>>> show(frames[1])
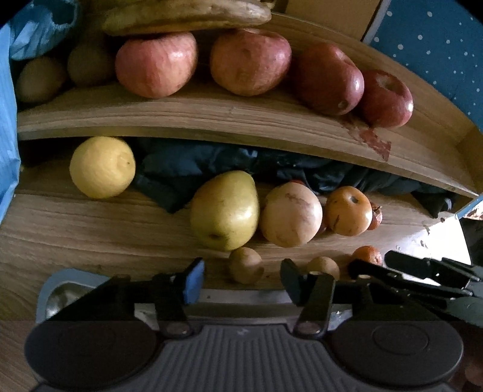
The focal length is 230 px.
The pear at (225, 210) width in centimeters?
4.9
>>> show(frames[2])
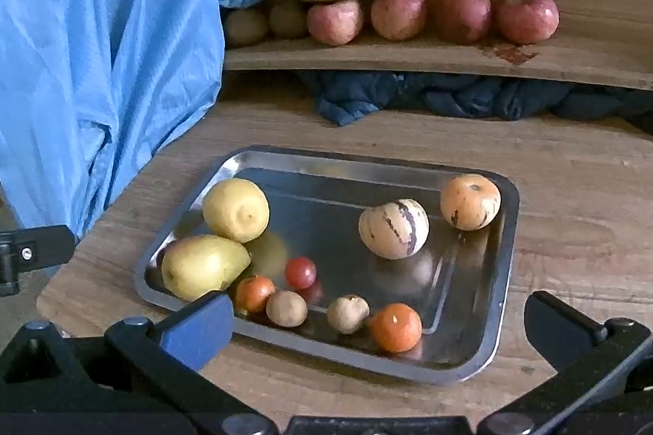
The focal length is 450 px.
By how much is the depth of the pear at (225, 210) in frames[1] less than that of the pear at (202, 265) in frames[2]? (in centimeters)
17.7
